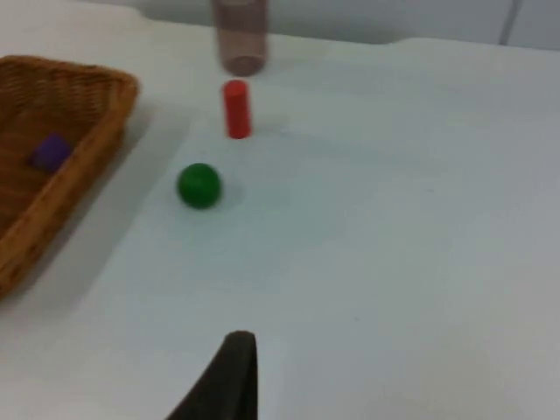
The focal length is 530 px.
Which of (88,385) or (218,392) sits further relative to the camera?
(88,385)

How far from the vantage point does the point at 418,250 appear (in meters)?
0.492

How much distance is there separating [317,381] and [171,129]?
35.1cm

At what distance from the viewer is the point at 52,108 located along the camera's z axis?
633 mm

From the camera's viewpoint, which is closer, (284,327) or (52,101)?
(284,327)

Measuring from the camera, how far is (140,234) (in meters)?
0.518

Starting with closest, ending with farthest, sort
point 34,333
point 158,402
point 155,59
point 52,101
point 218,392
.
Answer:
point 218,392
point 158,402
point 34,333
point 52,101
point 155,59

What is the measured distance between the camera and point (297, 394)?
406mm

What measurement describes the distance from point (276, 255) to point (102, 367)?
0.175m

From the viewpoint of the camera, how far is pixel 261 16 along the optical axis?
2.089ft

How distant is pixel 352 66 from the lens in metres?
0.698

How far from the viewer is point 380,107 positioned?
0.636m

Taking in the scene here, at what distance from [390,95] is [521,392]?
1.248 feet

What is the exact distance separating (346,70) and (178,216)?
31.1cm

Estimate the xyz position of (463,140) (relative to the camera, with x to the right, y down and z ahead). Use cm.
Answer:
(20.3, -9.4, 59.1)

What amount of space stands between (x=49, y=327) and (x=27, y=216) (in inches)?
3.77

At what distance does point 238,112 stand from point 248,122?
0.024 meters

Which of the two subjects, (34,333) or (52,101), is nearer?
(34,333)

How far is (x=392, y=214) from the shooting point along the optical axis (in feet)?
1.713

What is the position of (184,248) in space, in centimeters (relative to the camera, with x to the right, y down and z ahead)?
(-9.0, 2.2, 50.4)

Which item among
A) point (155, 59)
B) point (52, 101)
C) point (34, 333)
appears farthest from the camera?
point (155, 59)

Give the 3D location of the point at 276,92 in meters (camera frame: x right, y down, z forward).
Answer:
(-0.003, -0.166, 0.666)

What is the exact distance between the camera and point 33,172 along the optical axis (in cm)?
57.1
